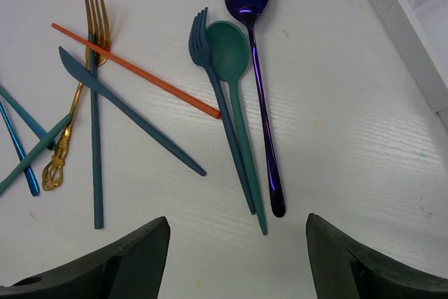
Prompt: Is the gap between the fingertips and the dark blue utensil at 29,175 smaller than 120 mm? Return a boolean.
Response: false

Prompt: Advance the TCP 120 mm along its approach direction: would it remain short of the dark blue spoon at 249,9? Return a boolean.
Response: true

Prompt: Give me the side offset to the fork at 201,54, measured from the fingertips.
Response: left by 31 mm

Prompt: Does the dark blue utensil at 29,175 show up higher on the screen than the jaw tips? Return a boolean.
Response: true

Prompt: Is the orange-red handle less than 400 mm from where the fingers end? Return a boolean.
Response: true

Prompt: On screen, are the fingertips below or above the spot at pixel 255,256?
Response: above

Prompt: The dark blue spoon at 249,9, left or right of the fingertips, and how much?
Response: right by 7 mm

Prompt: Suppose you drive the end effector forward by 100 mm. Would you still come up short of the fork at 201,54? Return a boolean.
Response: true

